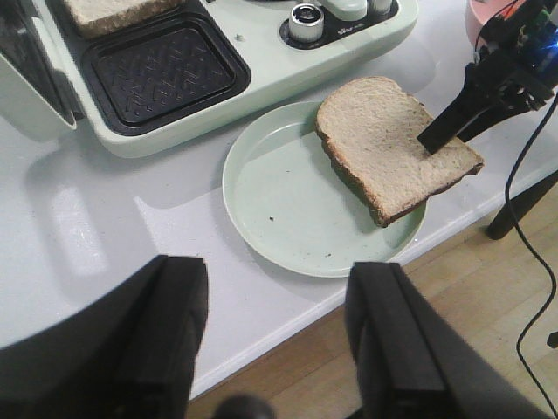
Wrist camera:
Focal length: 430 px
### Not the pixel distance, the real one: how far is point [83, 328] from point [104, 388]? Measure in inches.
roughly 0.5 inches

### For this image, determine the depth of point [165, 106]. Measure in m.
roughly 0.377 metres

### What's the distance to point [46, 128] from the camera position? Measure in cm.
roughly 30.2 centimetres

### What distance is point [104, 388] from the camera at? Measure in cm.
roughly 7.4 centimetres

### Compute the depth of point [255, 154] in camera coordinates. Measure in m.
roughly 0.415 metres

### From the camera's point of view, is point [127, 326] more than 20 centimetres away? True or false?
false

